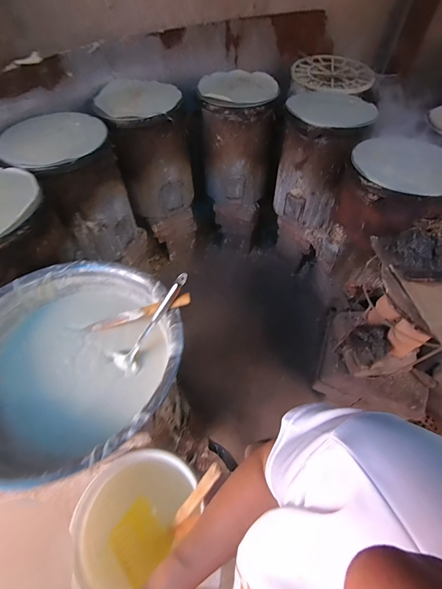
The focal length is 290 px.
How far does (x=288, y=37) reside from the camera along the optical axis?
1.70 m

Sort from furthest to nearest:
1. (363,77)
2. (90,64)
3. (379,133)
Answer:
(363,77) > (90,64) > (379,133)

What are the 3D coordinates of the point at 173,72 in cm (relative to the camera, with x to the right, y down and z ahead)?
(-25.8, -120.8, 156.3)

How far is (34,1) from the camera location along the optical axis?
1205mm

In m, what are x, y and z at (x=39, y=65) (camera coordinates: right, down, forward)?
(-0.752, -0.950, 1.190)

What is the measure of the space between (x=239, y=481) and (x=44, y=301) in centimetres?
76.2

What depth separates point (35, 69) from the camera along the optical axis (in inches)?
46.71

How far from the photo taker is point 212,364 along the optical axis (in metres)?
1.53

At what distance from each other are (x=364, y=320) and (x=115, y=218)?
1.14 m

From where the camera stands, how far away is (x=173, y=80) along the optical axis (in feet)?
5.18

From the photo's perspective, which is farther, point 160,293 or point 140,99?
point 140,99

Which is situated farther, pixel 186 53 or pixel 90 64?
pixel 186 53

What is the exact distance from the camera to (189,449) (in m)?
1.22

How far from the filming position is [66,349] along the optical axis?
2.548ft

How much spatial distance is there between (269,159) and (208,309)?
908mm

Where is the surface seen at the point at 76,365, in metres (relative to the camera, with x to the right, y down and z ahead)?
(-0.378, 0.187, 0.752)

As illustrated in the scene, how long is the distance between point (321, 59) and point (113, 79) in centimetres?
116.1

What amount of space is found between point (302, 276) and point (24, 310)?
53.80 inches

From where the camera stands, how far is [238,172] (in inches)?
57.66

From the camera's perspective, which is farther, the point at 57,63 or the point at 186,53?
the point at 186,53

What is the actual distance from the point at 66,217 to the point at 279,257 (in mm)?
1207

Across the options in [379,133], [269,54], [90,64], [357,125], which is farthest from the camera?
[269,54]

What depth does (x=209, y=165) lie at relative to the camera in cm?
151.5
